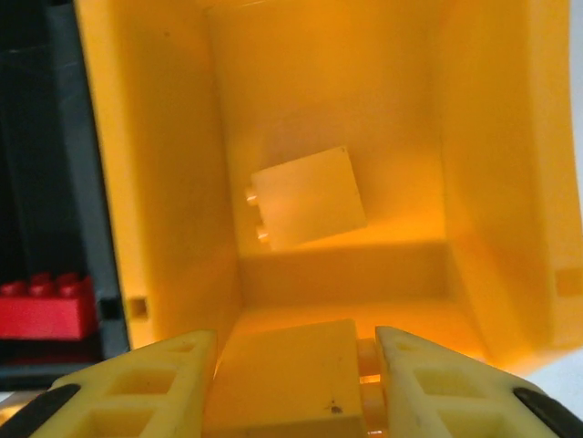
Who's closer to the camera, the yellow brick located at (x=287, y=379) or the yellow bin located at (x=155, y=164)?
Going with the yellow brick.

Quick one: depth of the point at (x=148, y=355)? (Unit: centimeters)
Depth: 7 cm.

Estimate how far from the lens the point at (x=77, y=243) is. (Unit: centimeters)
About 19 cm.

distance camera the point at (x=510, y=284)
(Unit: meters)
Estimated at 0.11 m.

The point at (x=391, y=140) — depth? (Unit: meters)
Roughly 0.16 m from the viewpoint.

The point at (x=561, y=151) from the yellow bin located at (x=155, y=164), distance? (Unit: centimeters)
roughly 11 cm

